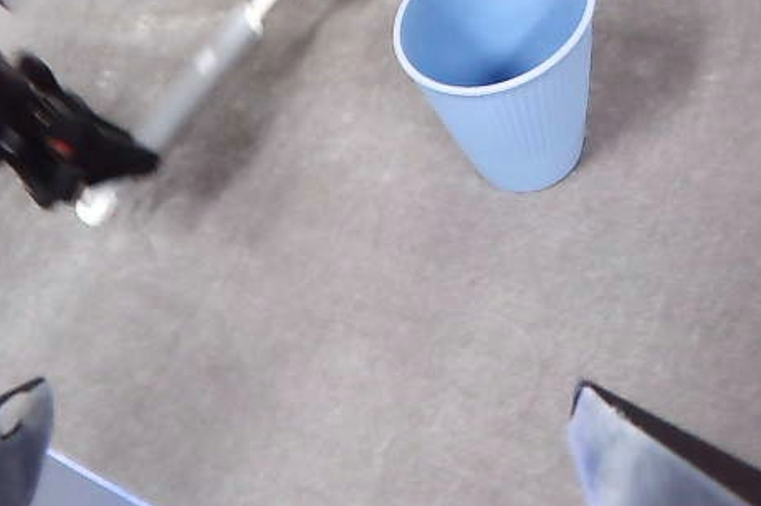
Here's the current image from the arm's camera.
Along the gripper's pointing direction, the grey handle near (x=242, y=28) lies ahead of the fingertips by 37.7 centimeters.
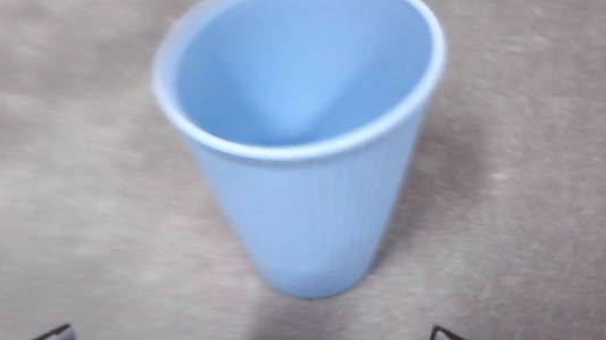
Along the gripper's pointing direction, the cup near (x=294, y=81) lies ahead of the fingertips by 8.7 centimeters.
